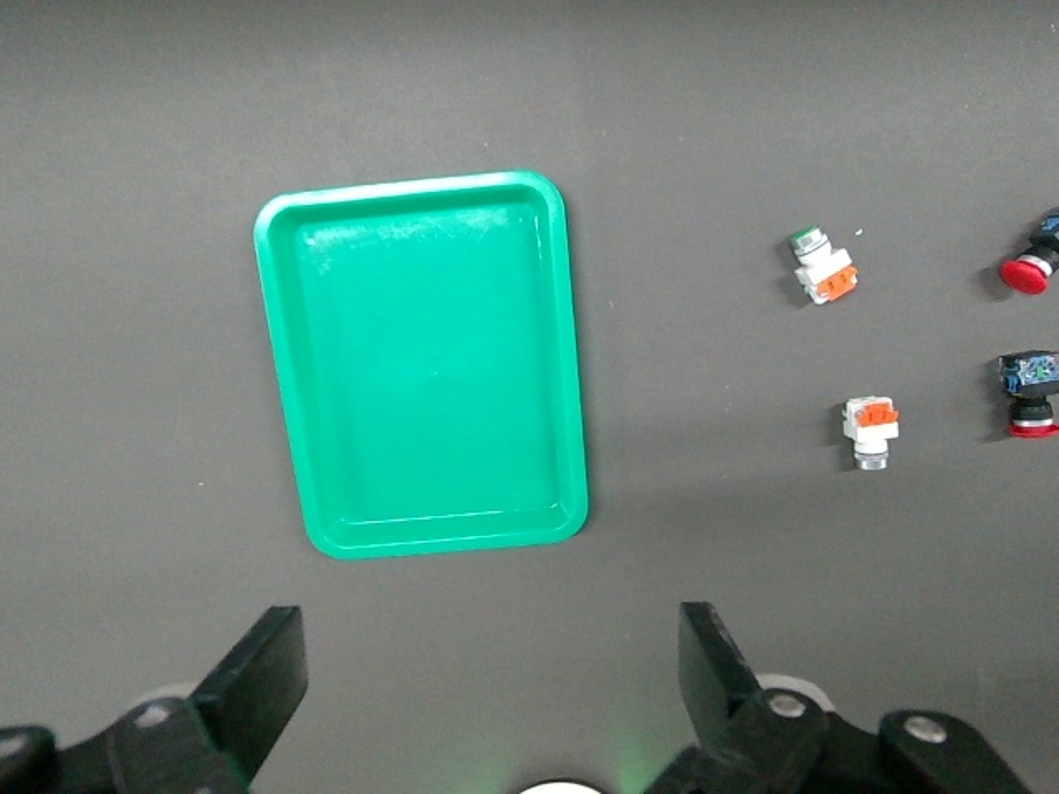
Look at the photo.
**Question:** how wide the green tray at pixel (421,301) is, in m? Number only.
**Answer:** 0.263

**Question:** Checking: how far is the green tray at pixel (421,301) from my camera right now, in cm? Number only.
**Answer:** 57.6

